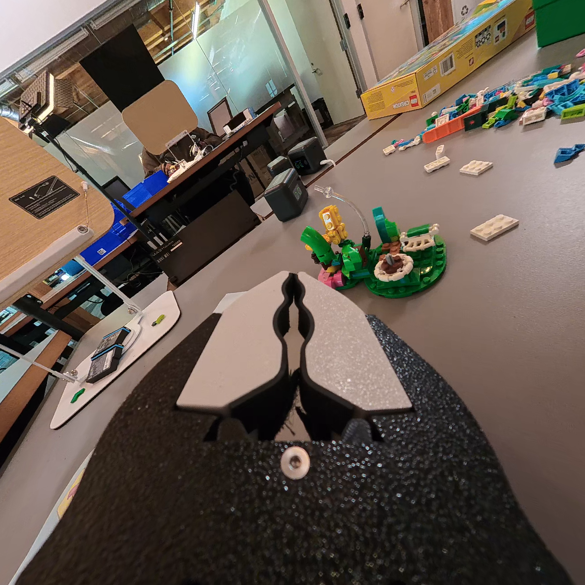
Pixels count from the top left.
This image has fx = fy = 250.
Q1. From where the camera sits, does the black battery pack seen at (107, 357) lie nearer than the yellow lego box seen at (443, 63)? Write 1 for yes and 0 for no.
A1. 1

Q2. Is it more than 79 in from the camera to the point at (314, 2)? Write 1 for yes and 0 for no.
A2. 1

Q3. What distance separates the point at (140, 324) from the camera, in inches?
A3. 17.3

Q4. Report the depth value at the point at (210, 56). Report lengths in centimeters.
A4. 300.8

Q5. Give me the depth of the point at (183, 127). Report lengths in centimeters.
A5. 140.8

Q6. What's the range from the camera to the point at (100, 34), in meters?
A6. 2.651

